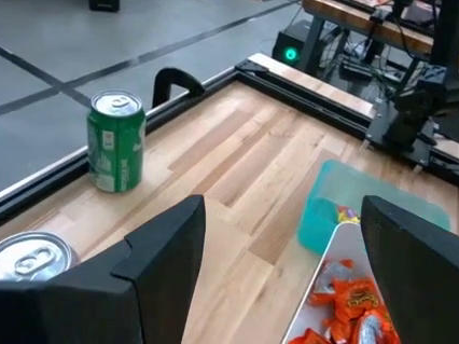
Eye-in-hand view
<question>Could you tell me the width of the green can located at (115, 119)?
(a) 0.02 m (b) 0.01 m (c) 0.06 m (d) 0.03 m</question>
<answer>(c)</answer>
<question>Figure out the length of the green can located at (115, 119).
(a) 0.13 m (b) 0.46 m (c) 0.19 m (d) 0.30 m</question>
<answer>(a)</answer>
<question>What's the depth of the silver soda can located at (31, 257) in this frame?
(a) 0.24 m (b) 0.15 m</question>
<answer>(a)</answer>
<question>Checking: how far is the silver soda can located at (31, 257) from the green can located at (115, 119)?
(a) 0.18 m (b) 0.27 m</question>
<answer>(a)</answer>
